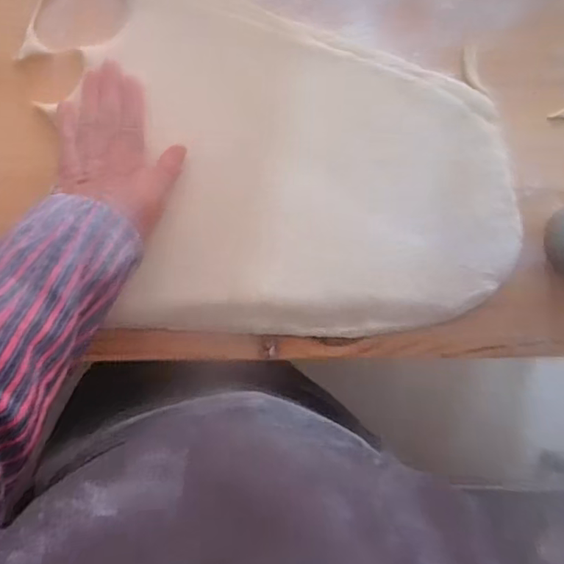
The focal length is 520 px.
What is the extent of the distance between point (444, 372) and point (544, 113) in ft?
3.70

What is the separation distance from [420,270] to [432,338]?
80mm

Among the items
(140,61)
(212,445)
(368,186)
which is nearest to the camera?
(212,445)

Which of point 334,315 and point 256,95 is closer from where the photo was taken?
point 256,95

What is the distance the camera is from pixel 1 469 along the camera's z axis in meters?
0.32

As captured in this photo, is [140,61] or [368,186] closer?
[140,61]

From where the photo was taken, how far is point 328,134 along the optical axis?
489 millimetres

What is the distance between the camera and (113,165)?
1.408ft

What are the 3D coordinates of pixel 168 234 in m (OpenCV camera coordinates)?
(-0.109, -0.048, 0.487)

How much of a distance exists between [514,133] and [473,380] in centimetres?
111.2

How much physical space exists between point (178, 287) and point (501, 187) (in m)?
0.33

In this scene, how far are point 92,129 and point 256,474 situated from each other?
12.53 inches

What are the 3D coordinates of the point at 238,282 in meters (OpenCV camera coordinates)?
(-0.044, -0.004, 0.512)

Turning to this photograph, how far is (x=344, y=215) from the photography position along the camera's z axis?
507 mm

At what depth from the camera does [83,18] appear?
0.44 meters

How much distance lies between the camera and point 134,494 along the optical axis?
26.8 cm

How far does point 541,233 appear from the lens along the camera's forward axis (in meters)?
0.55

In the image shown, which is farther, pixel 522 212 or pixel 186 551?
pixel 522 212

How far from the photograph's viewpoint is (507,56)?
515 mm

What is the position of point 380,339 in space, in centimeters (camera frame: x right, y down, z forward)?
(9.6, 5.0, 54.5)

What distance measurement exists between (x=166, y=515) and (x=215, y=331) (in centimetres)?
26.8

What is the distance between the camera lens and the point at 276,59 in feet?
1.55

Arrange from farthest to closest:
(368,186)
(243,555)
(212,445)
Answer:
(368,186) > (212,445) > (243,555)
